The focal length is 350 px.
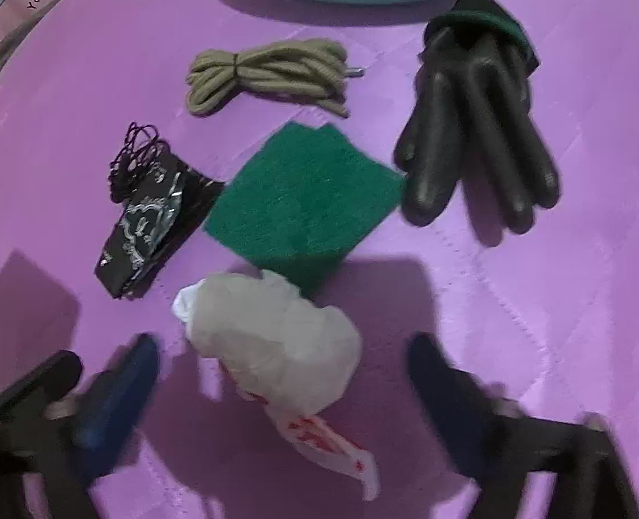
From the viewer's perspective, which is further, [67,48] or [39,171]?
[67,48]

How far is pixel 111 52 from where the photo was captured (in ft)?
0.706

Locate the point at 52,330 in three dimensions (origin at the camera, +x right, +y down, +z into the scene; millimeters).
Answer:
(-151, 44, 154)

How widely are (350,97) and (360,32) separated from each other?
6.2 centimetres

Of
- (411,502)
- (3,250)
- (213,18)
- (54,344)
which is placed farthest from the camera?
(213,18)

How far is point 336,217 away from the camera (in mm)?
144

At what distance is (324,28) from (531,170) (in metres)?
0.164

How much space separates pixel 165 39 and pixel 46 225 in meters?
0.165

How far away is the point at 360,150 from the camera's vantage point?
164mm

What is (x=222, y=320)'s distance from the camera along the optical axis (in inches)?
4.05

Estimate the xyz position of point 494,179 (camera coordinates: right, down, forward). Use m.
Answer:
(0.069, -0.030, 0.121)

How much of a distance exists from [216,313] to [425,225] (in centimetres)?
9.8

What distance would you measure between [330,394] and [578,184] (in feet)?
0.534

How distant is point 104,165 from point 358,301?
170mm

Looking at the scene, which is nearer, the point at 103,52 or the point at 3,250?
the point at 3,250

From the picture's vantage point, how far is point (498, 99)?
5.01 inches

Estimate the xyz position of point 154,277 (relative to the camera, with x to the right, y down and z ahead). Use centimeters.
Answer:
(-8.0, 1.0, 15.7)

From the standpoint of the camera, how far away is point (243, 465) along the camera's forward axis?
0.425 ft

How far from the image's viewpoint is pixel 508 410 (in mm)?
75

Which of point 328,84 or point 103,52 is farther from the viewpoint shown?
point 103,52

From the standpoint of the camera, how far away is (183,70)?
0.197m

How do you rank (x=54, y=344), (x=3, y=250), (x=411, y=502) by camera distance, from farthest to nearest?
(x=3, y=250) → (x=54, y=344) → (x=411, y=502)

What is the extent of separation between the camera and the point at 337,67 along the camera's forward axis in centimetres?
15.5
